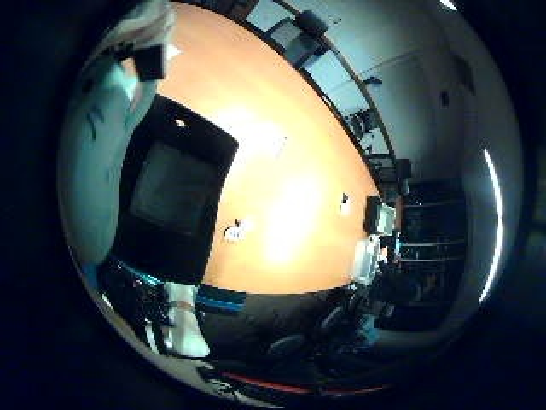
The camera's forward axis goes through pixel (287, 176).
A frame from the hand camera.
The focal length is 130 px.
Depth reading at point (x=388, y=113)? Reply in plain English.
As far as I can tell, point (x=388, y=113) is 212.6 centimetres from the camera.

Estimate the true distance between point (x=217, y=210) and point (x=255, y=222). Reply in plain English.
A straight line from point (x=217, y=210) to point (x=255, y=222) would be 35.5 centimetres long.

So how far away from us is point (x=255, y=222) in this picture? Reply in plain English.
The camera is separated from point (x=255, y=222) by 52.0 centimetres.

